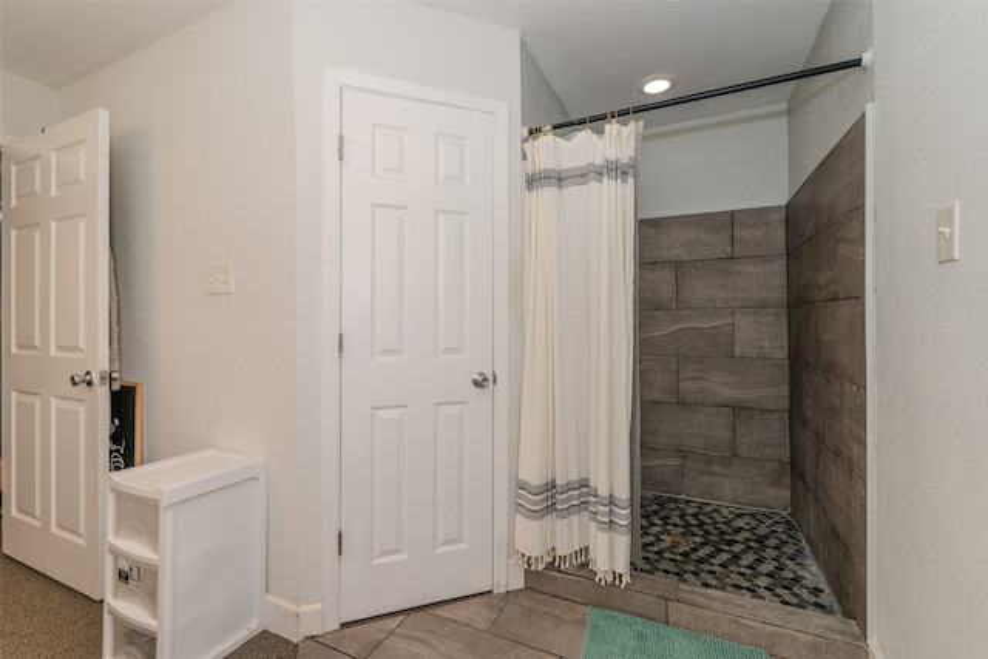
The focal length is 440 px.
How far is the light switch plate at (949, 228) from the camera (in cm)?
101.5
